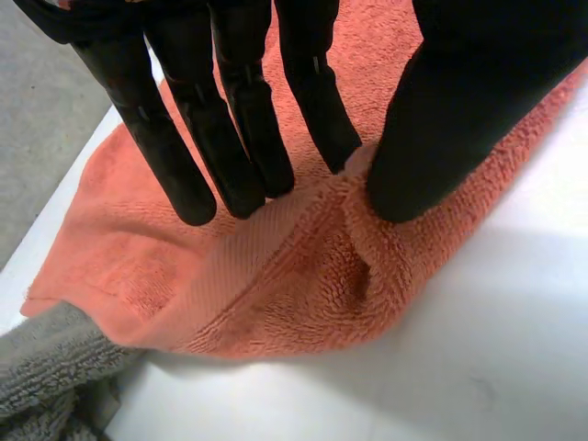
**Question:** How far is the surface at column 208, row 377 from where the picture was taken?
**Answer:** About 0.158 m.

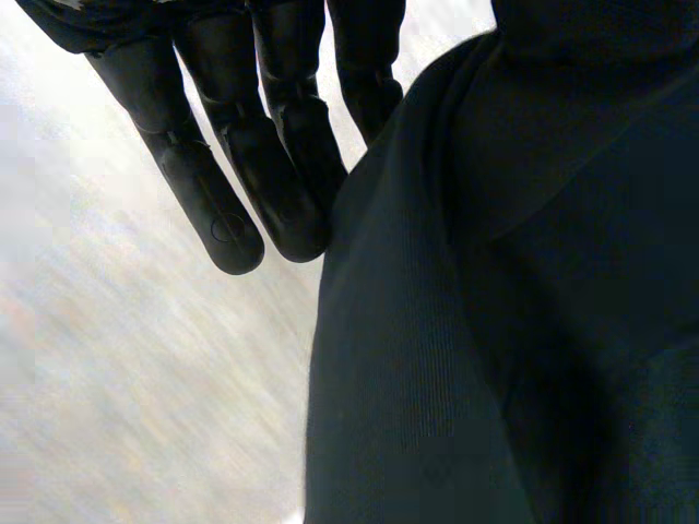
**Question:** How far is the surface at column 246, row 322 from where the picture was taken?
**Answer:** About 0.631 m.

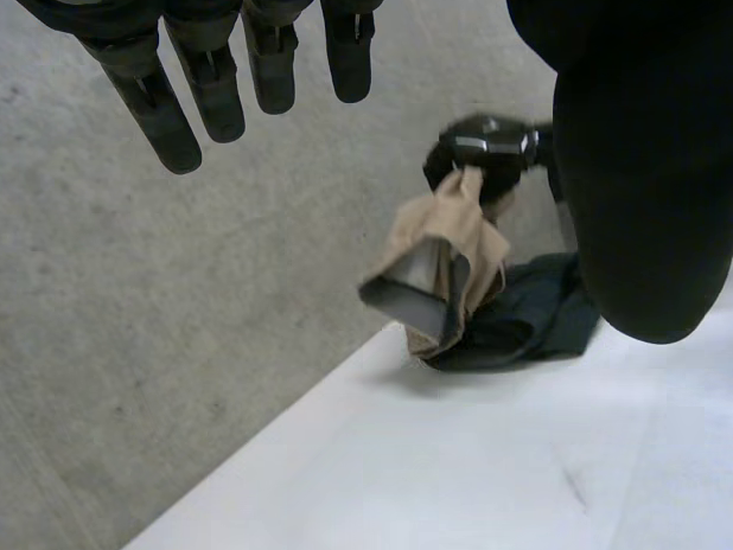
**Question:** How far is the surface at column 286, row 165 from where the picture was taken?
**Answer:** About 0.857 m.

